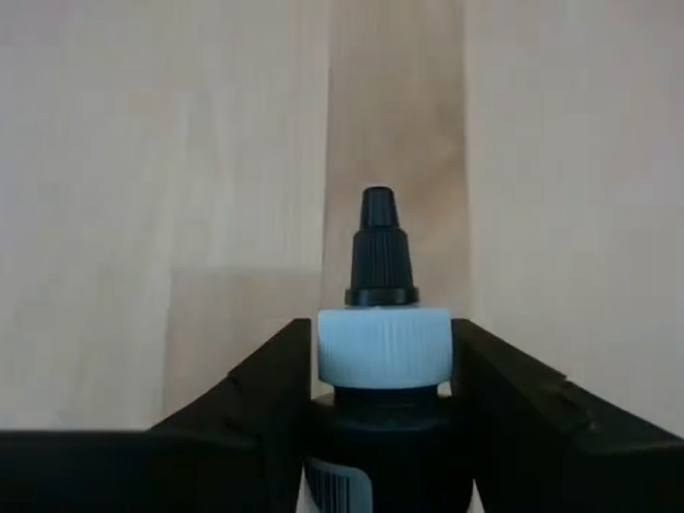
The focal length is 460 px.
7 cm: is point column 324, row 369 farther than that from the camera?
yes

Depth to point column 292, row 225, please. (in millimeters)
approx. 151 mm

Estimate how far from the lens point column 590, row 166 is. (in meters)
approx. 0.159 m

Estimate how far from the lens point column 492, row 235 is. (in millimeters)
approx. 153 mm

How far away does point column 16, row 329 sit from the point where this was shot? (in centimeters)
approx. 14.1 cm

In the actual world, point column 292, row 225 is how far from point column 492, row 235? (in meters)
approx. 0.066 m

